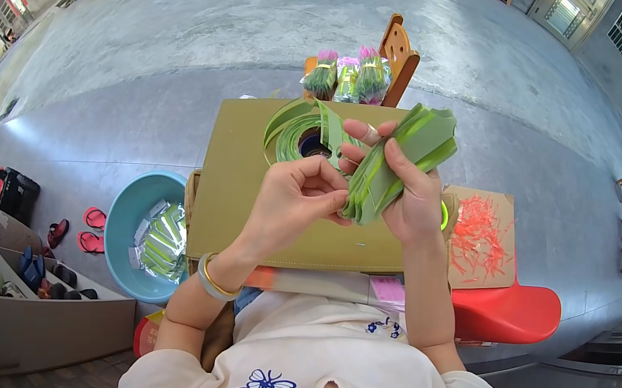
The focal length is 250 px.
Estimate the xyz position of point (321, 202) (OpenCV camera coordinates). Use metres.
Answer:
(0.010, 0.008, 0.224)

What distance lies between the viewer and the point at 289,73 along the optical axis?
3.949 feet

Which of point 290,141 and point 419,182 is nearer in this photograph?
point 419,182

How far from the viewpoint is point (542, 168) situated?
104.0cm

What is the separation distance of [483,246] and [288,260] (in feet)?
1.879

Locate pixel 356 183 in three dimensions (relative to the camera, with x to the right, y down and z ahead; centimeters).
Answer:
(3.9, -0.9, 21.1)

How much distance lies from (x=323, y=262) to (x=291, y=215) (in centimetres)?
21.3

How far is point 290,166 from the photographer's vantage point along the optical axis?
0.722 ft

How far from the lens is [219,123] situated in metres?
0.488

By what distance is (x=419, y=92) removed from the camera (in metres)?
1.173

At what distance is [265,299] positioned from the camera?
0.379 meters

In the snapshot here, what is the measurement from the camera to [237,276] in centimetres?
24.6

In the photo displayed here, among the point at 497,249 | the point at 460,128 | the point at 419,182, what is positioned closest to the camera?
the point at 419,182

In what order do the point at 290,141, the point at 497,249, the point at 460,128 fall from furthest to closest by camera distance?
the point at 460,128, the point at 497,249, the point at 290,141

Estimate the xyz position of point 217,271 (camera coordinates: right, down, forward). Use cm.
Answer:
(-9.5, 7.9, 23.7)

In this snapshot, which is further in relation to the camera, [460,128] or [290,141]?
[460,128]

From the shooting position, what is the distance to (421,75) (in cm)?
125.6

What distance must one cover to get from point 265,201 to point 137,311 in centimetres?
100.2

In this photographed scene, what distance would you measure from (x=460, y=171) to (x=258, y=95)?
3.318 feet

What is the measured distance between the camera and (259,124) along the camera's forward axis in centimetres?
50.5

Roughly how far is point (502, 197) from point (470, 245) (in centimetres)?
20.5

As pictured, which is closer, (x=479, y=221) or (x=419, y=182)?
(x=419, y=182)

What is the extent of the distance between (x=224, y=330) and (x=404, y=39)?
84.0cm
